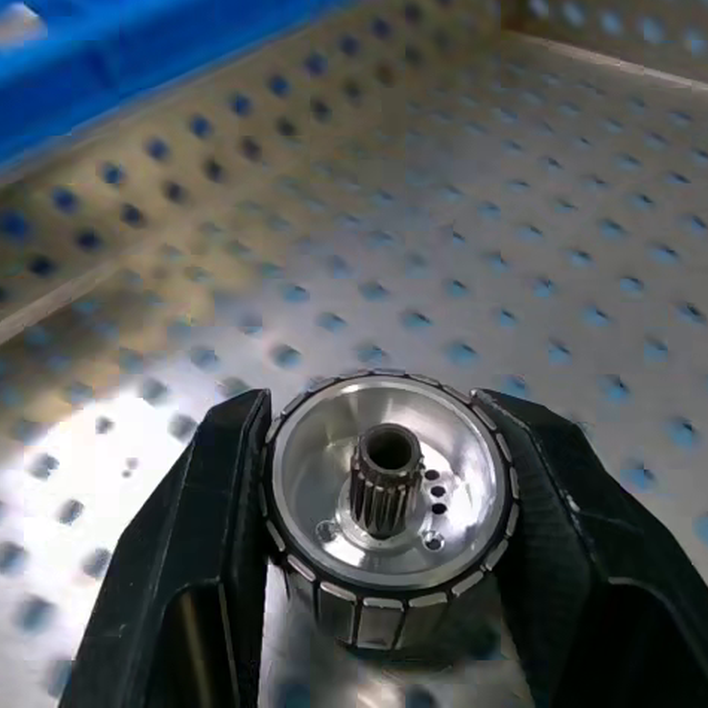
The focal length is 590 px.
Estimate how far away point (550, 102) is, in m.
0.202
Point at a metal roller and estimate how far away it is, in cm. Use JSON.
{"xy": [389, 500], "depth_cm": 7.5}
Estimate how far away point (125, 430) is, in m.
0.139
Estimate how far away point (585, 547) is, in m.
0.061
